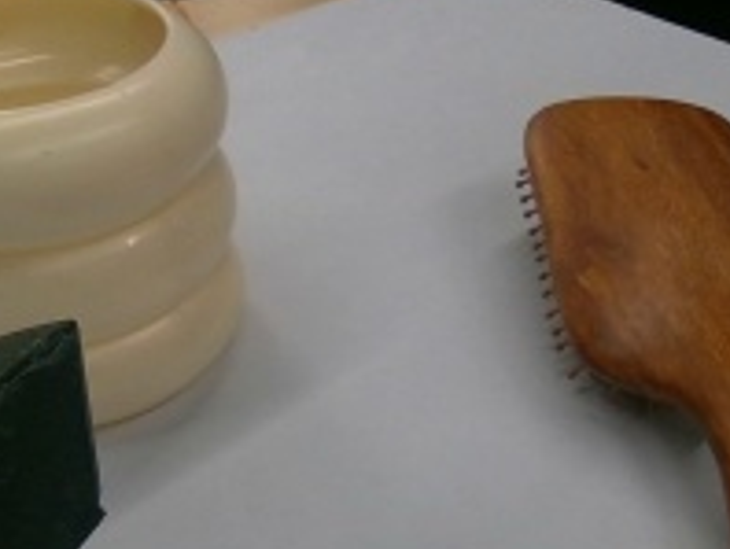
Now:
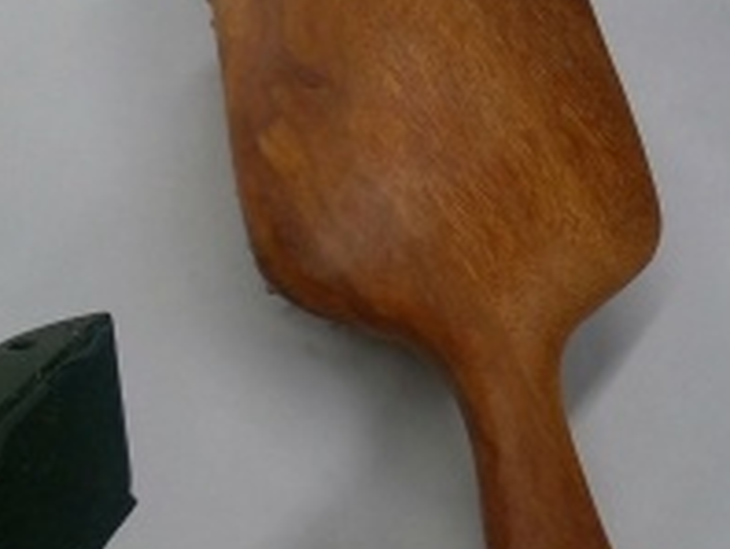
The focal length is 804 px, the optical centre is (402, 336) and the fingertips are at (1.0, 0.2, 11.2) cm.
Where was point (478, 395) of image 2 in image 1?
[725, 432]
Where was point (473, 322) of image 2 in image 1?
[720, 387]
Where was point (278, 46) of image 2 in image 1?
[586, 225]
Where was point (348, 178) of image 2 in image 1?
[637, 300]
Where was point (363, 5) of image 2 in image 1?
[639, 204]
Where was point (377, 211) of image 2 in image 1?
[657, 319]
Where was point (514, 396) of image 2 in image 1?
out of view
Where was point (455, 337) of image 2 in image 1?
[708, 396]
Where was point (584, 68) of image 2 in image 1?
out of view
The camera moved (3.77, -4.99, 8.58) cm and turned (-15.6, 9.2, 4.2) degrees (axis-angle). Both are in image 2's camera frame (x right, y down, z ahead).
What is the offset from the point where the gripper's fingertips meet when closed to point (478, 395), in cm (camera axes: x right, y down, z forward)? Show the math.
Same point in image 1: (725, 432)
Lens distortion: small
With the camera's turn undone = (725, 432) rotated by (15.6, -9.2, -4.2) degrees = (582, 194)
Disparity in y = 194 - 395 = -201 px
Pixels from centre = 194 - 336 = -142 px
Depth = (focal length · move down - pixels from centre · move ahead) / disparity = (804 · (-4.99) - (-142) · 8.58) / (-201) = (-4011.96 - (-1218.36)) / (-201) = -2793.6 / (-201) = 13.9 cm
Right of the camera = (x - centre x) · depth / focal length = (478 - 402) · 13.9 / 804 = 1.3 cm
Down from the camera = (y - centre y) · depth / focal length = (395 - 336) · 13.9 / 804 = 1.0 cm
Offset = (right, down, depth) - fingertips = (1.3, 1.0, 13.9) - (1.0, 0.2, 11.2) = (0.3, 0.8, 2.7) cm
Between the fingers? no
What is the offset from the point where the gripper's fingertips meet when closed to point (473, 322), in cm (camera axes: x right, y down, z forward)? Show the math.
Same point in image 1: (720, 387)
Lens distortion: small
With the camera's turn undone = (720, 387) rotated by (15.6, -9.2, -4.2) degrees = (578, 150)
Disparity in y = 150 - 322 = -172 px
Pixels from centre = 150 - 336 = -186 px
Depth = (focal length · move down - pixels from centre · move ahead) / disparity = (804 · (-4.99) - (-186) · 8.58) / (-172) = (-4011.96 - (-1595.88)) / (-172) = -2416.08 / (-172) = 14.0 cm
Right of the camera = (x - centre x) · depth / focal length = (473 - 402) · 14.0 / 804 = 1.2 cm
Down from the camera = (y - centre y) · depth / focal length = (322 - 336) · 14.0 / 804 = -0.2 cm
Offset = (right, down, depth) - fingertips = (1.2, -0.2, 14.0) - (1.0, 0.2, 11.2) = (0.2, -0.4, 2.8) cm
Between the fingers? no
